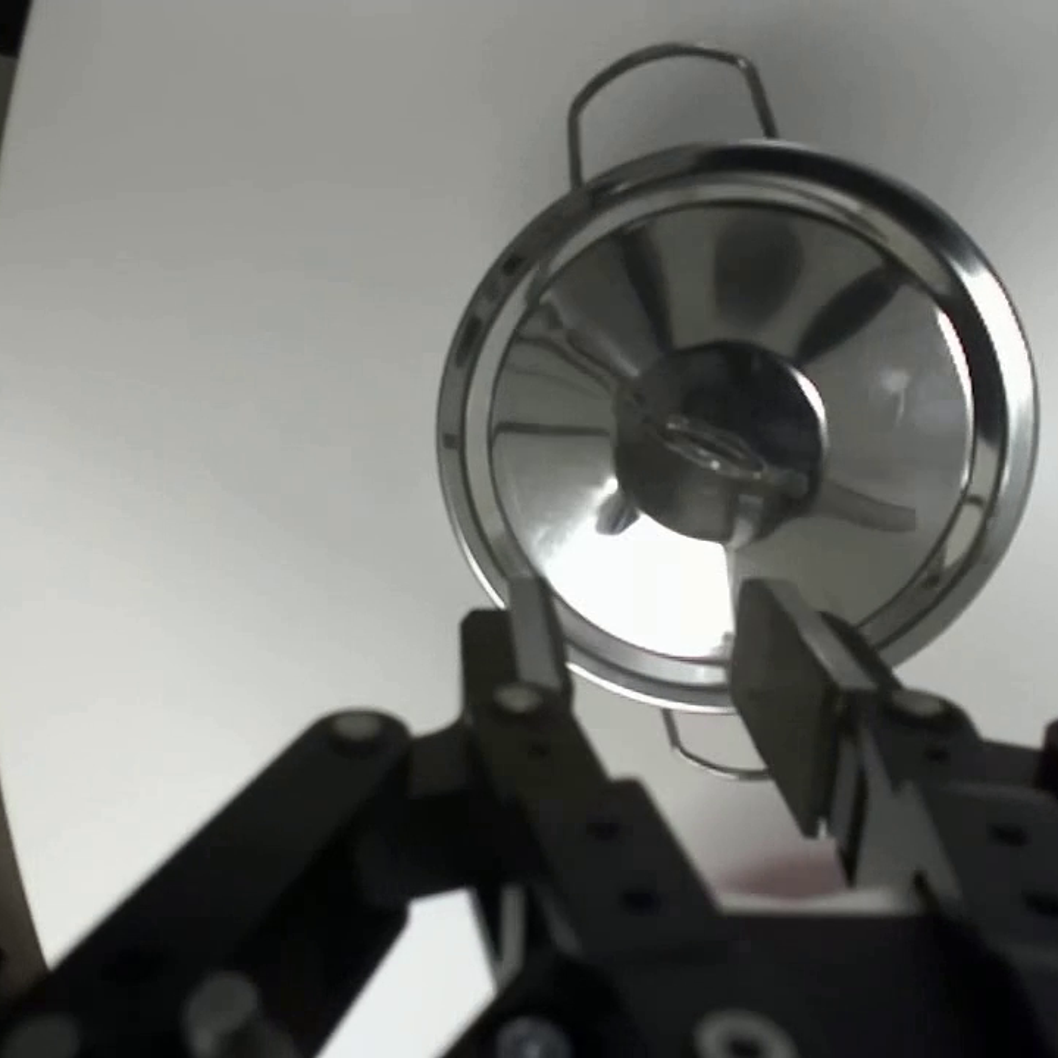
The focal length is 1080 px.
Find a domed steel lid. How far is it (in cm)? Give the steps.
Location: (735, 398)
Endpoints: (508, 246), (967, 602)
Apparent span = √((967 - 508)² + (602 - 246)²) = 581 px
Real span ≈ 9.4 cm
Distance = focal length × real span / apparent span = 1080 × 9.4 / 581 = 17.5 cm
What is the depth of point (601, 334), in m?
0.18
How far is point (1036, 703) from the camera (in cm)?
25.6
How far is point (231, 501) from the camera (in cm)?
28.7
